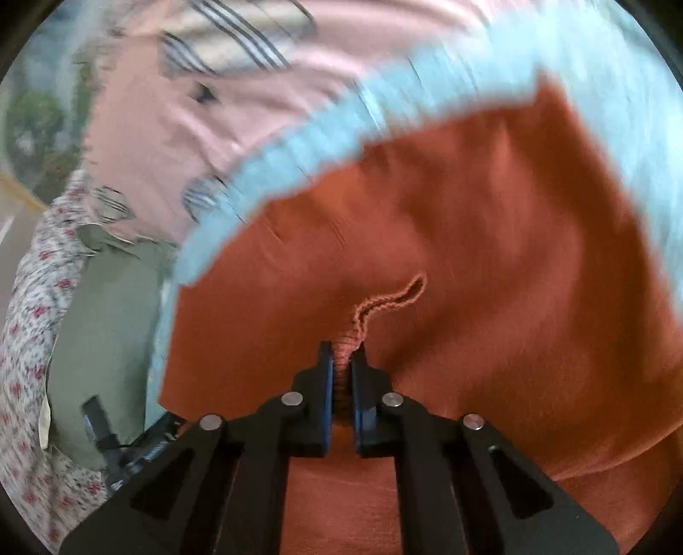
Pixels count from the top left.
From where this photo was taken, how far away is the spot at pixel [128, 347]? [m] No need to be exact. Leave out the unit.
0.43
From where this photo was taken, how far away is the spot at pixel [329, 492]? [m] No need to be exact. Leave out the unit.
0.13
From where this photo was taken, how far away is the spot at pixel [263, 395]? [m] No need to be exact. Leave out the unit.
0.20
From where this photo was taken, how far away is the spot at pixel [389, 390]? [m] No need to be exact. Leave out the unit.
0.09
